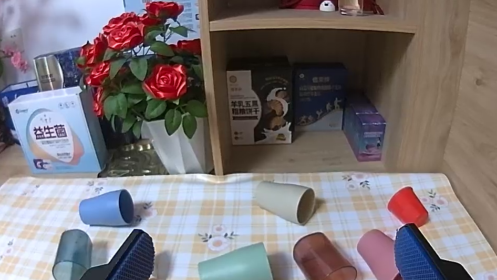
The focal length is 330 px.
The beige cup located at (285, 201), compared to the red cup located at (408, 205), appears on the left side in the image.
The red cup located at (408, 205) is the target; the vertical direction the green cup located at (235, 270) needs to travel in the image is up.
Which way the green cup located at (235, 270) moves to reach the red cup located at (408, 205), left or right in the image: right.
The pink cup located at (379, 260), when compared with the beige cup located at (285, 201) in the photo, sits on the right.
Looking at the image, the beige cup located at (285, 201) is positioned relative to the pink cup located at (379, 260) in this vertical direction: up.
